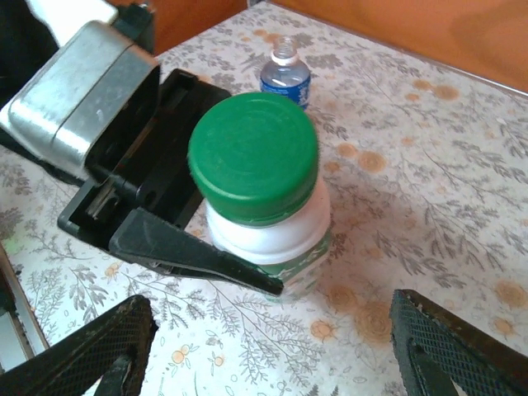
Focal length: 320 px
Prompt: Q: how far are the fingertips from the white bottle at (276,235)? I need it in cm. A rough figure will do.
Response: 3 centimeters

